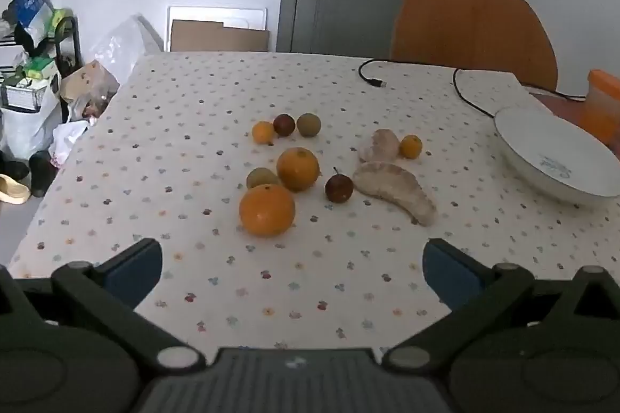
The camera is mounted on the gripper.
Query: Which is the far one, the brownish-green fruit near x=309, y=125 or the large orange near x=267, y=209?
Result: the brownish-green fruit
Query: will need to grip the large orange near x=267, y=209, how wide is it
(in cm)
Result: 4.4 cm or so.
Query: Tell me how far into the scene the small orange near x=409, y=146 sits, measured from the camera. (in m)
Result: 0.430 m.
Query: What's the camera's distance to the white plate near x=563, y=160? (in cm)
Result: I'd estimate 46.4 cm.
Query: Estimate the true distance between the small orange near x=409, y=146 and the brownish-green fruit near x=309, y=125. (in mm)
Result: Best guess: 116 mm.
